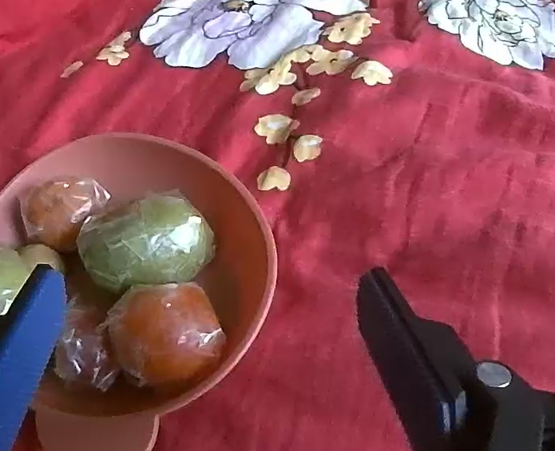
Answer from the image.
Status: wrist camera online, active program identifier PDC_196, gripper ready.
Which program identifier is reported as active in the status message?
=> The active program identifier is PDC_196.
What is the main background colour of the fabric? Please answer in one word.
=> Red
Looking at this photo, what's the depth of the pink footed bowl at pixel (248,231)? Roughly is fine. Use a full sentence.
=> The z-distance from the camera to the pink footed bowl at pixel (248,231) is 20 centimetres.
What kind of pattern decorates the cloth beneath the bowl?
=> A floral pattern
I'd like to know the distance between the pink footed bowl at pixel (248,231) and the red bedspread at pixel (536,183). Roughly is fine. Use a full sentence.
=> The actual distance between the pink footed bowl at pixel (248,231) and the red bedspread at pixel (536,183) is close to 13 centimetres.
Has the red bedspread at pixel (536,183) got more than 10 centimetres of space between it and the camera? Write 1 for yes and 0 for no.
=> 1
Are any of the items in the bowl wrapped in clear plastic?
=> Yes, several of the items in the bowl are wrapped in clear plastic.
